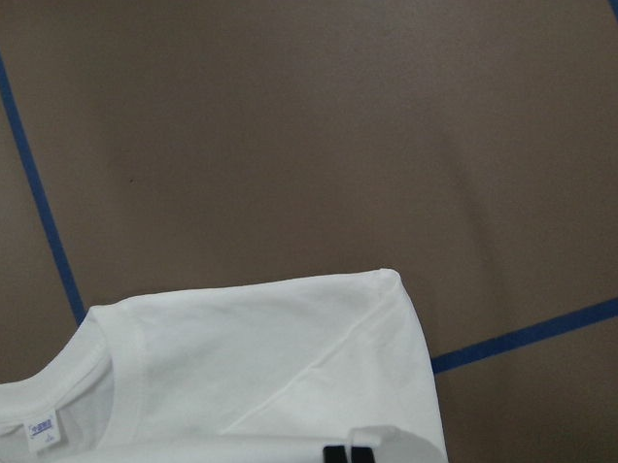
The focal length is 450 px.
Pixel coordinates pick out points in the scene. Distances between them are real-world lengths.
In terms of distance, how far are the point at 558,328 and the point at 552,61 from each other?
0.156 m

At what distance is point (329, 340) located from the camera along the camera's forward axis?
0.929ft

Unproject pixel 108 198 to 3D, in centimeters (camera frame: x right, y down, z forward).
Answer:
(-14.3, -2.4, 32.0)

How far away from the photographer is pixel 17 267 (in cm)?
33.5

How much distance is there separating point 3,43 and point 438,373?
39.4 cm

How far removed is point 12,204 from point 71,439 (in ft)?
0.585

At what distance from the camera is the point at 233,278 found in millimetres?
301

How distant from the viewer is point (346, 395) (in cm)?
28.2

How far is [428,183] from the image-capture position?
276mm

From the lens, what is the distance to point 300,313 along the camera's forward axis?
0.287 metres

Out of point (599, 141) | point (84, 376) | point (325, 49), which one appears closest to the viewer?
point (599, 141)

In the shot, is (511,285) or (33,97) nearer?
(511,285)

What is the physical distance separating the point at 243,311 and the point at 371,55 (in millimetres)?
184

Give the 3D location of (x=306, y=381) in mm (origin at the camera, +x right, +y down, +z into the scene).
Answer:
(-2, 96, 287)

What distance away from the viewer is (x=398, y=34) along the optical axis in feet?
0.920

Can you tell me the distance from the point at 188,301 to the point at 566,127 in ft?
0.851

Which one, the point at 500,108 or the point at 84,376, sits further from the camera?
the point at 84,376

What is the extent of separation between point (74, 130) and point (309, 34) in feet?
0.601

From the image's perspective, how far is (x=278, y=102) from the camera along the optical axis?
0.296m

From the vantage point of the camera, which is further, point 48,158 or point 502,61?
point 48,158

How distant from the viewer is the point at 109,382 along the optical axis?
0.315 m

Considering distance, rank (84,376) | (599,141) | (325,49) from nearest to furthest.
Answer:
(599,141) → (325,49) → (84,376)

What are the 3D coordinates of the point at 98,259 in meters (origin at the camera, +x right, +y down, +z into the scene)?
(-0.150, 0.020, 0.321)
